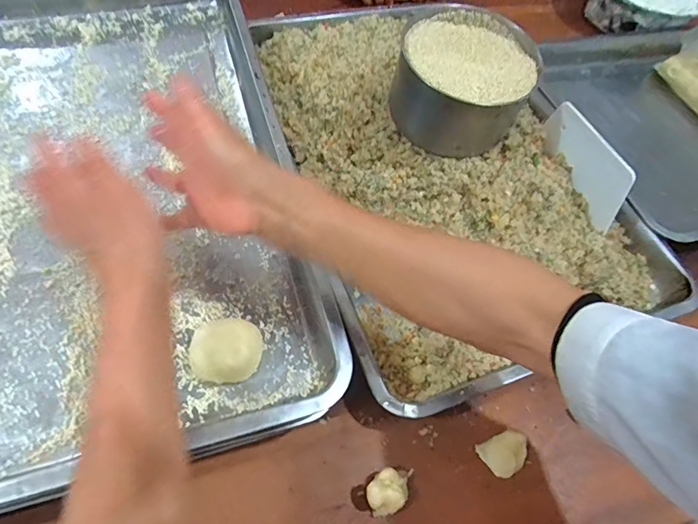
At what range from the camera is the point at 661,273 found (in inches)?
20.10

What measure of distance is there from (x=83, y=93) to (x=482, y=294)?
1.661ft

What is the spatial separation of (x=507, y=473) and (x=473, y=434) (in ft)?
0.135

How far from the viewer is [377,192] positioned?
1.550 ft

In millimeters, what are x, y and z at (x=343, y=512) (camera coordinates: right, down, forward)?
(-5, 212, 375)

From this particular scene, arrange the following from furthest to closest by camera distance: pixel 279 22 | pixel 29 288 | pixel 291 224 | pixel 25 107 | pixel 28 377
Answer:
pixel 279 22 > pixel 25 107 > pixel 29 288 > pixel 28 377 > pixel 291 224

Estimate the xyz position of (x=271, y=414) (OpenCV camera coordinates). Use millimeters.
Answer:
(-54, 106, 306)

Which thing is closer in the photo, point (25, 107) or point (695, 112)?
point (25, 107)

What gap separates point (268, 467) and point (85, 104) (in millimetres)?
445

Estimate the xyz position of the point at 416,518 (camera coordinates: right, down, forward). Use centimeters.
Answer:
(5.8, 22.0, 37.9)

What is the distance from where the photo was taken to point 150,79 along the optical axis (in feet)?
1.764

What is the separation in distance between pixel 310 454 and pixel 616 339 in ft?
0.880

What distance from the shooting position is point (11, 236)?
0.403 metres

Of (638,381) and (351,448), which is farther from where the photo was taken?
(351,448)

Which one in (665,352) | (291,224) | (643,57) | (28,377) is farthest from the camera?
(643,57)

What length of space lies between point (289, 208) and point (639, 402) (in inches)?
8.88

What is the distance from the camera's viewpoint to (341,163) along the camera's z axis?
50.3cm

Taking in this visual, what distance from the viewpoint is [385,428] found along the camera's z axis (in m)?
0.411

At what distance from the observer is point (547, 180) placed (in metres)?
0.458

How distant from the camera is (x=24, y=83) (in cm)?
50.7

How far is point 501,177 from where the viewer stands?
0.449 m

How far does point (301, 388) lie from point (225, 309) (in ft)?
0.320

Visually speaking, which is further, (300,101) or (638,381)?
(300,101)
